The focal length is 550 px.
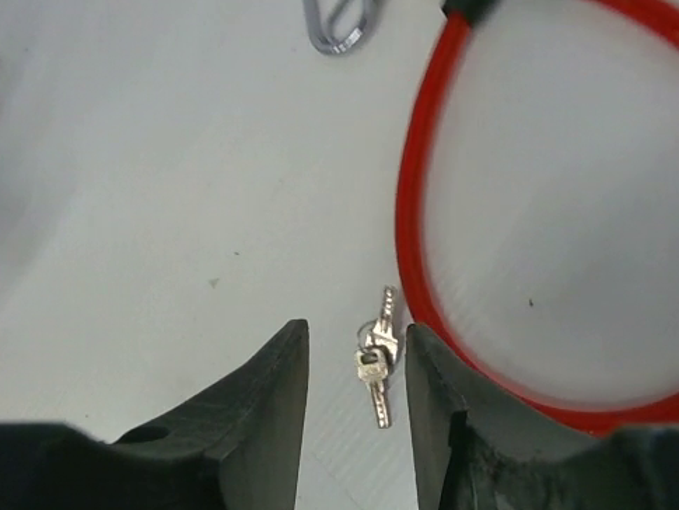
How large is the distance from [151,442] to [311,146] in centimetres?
25.7

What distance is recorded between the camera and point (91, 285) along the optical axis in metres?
0.394

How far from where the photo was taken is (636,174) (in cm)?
22.7

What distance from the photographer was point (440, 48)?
0.268 metres

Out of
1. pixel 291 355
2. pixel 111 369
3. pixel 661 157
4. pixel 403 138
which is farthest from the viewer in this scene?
pixel 111 369

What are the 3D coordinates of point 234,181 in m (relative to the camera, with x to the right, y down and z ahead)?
(-0.064, -0.045, 0.339)

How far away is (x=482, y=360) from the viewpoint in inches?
9.81

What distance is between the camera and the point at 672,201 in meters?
0.219

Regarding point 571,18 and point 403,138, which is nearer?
point 571,18

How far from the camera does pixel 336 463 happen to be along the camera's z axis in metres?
0.279

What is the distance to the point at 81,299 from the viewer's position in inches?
15.63

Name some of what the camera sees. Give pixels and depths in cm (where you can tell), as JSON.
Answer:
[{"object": "key", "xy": [380, 370], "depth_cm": 27.1}, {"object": "red cable lock", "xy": [408, 212]}, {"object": "table", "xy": [116, 275], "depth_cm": 38.1}]

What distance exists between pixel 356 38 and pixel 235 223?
0.416 feet

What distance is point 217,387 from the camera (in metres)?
0.098

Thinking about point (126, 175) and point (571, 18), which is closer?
point (571, 18)

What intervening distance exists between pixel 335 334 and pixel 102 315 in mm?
187

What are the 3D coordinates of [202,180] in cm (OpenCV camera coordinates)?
(-8.7, -4.7, 35.2)

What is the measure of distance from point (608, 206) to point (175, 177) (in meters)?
0.262
